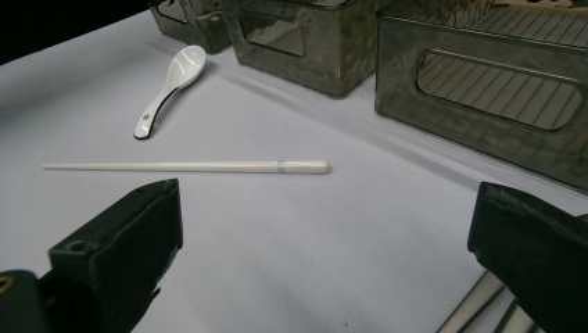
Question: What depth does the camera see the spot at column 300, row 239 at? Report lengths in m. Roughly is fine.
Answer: 0.17

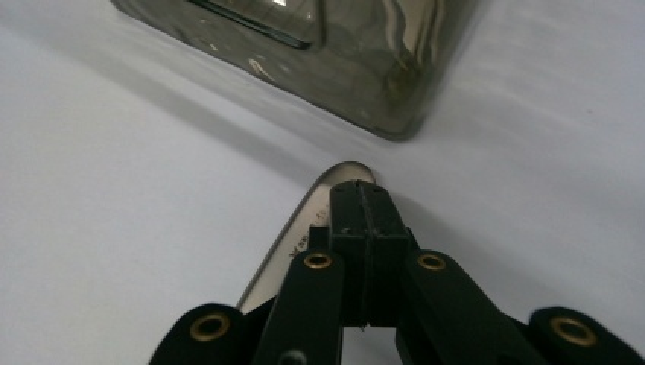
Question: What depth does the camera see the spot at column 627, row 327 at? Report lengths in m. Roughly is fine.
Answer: 0.09

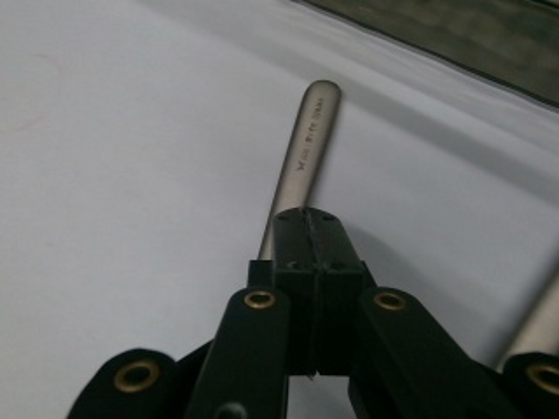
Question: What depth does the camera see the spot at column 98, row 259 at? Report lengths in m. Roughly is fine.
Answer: 0.12

